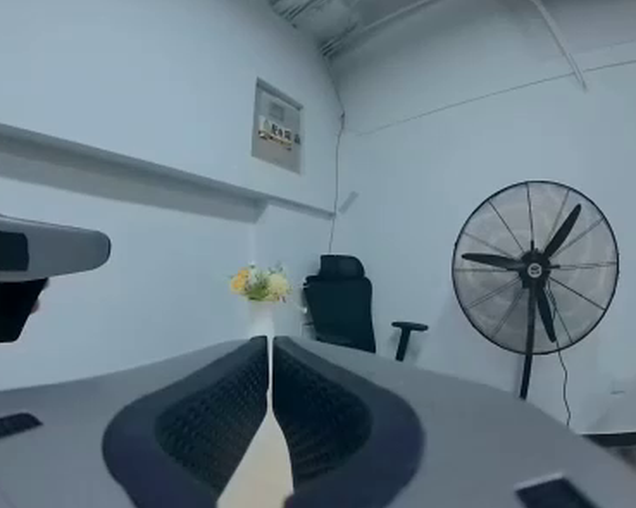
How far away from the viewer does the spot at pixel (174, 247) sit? 117 cm
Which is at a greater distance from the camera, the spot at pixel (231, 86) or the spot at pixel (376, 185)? the spot at pixel (376, 185)
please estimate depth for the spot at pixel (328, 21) 173 cm
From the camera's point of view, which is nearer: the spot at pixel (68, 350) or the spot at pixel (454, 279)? the spot at pixel (68, 350)
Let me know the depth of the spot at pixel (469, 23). 143 cm
